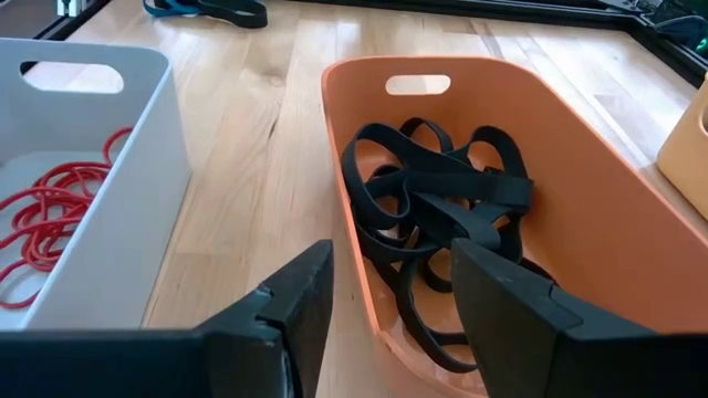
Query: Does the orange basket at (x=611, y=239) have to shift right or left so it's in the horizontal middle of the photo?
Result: left
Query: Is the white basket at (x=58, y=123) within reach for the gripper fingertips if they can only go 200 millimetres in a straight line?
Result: No
